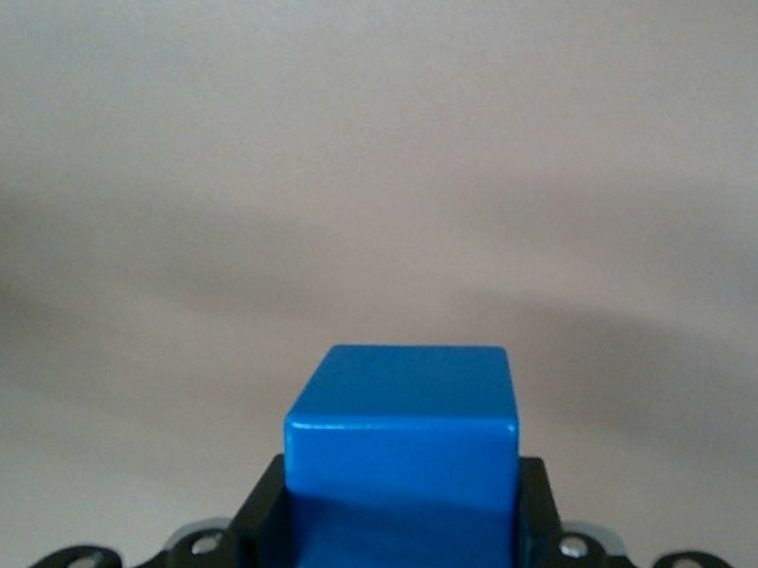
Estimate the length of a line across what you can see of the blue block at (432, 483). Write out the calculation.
True span ~ 5.0 cm
Edge pixels: (287, 483), (516, 483)
Apparent span = 516 - 287 = 229 px
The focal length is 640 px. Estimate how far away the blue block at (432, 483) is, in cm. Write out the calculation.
Distance = focal length * true span / apparent span = 640 * 5.0 / 229 = 14.0 cm
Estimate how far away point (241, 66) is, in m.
0.309
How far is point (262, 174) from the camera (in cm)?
32.3
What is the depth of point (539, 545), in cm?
11.8
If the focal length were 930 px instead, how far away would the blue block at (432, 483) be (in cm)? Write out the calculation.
Distance = focal length * true span / apparent span = 930 * 5.0 / 229 = 20.3 cm
